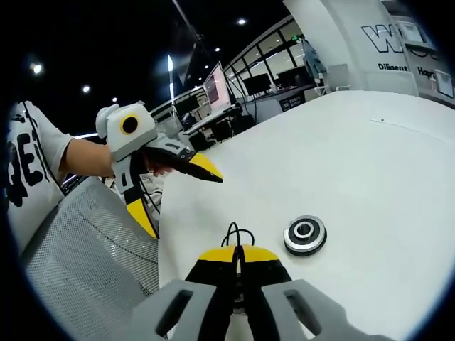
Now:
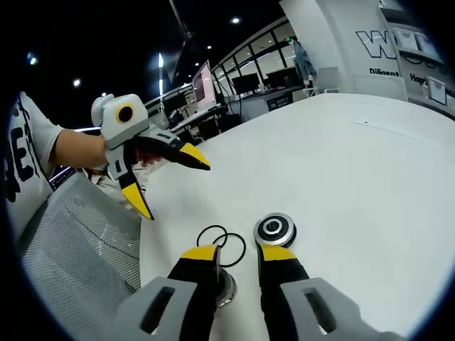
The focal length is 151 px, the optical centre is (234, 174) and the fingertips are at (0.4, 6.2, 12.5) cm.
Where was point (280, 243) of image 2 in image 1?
[311, 247]
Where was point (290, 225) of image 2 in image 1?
[321, 228]
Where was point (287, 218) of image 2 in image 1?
[318, 221]
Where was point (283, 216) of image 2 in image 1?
[313, 218]
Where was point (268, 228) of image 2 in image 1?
[299, 231]
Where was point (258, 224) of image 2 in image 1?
[288, 227]
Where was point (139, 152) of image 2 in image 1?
[149, 161]
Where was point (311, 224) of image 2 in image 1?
[340, 226]
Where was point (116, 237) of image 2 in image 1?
[129, 239]
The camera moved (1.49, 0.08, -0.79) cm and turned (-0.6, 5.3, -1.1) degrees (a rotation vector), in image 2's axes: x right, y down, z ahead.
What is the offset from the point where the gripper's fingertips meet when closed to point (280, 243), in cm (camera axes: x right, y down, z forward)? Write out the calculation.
Same point in image 1: (311, 247)
Lens distortion: too large to triangulate
Depth by eye ≈ 12.2 cm
Right of the camera ≈ 4.2 cm
Down from the camera ≈ 6.3 cm
From the fingertips = (right, down, depth) − fingertips = (4.2, 6.3, 12.2) − (0.4, 6.2, 12.5) = (3.8, 0.1, -0.3) cm
If I closed now, would that point be between the fingertips? maybe
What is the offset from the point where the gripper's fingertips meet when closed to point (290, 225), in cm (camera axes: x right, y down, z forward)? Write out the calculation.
Same point in image 1: (321, 228)
Lens distortion: too large to triangulate
Depth by eye ≈ 13.2 cm
Right of the camera ≈ 5.4 cm
Down from the camera ≈ 4.9 cm
From the fingertips = (right, down, depth) − fingertips = (5.4, 4.9, 13.2) − (0.4, 6.2, 12.5) = (5.0, -1.3, 0.7) cm
If I closed now, would that point be between the fingertips? no
